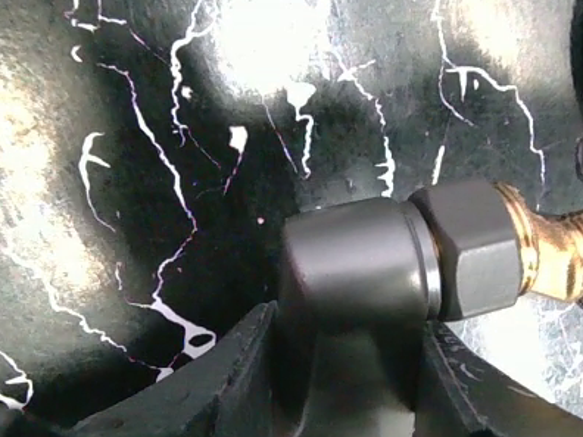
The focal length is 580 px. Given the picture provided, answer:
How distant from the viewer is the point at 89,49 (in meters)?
0.146

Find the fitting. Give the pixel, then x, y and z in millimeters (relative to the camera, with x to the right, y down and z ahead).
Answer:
(358, 268), at (12, 9, 104)

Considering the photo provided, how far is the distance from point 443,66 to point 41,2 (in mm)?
107

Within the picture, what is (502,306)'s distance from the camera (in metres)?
0.110

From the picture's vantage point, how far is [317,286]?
0.341 ft

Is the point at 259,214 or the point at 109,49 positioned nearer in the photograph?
the point at 109,49

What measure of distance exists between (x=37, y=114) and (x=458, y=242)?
107mm

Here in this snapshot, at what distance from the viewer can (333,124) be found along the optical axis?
169mm

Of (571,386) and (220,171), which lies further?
(571,386)

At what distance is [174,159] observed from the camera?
16.1cm

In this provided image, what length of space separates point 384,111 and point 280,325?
80 mm

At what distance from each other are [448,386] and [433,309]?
0.022 m

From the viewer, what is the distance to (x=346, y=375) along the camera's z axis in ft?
0.376

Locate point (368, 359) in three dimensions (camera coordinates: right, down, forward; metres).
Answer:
(0.015, 0.028, 0.112)

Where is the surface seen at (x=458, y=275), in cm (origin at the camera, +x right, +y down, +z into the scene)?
(3.1, 1.1, 10.5)

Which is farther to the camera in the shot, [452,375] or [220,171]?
[220,171]

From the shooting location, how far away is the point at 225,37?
0.500 ft

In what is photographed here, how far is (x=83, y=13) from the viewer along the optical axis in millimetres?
143
